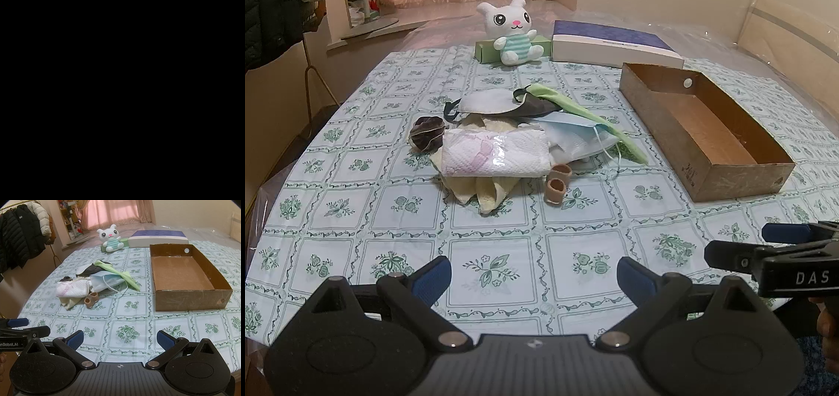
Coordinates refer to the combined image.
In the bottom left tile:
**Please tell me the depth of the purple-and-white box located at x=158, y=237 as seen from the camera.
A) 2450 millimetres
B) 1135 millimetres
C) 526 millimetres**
C)

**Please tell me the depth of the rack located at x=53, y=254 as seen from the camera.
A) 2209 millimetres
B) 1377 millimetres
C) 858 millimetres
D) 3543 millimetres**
B)

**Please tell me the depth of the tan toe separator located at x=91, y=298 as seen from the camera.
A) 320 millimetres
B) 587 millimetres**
A)

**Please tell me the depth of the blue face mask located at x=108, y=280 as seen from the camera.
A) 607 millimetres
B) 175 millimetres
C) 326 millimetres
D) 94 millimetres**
C)

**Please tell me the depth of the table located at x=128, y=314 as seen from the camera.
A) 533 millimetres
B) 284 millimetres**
B)

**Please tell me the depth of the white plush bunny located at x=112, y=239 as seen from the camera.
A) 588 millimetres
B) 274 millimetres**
A)

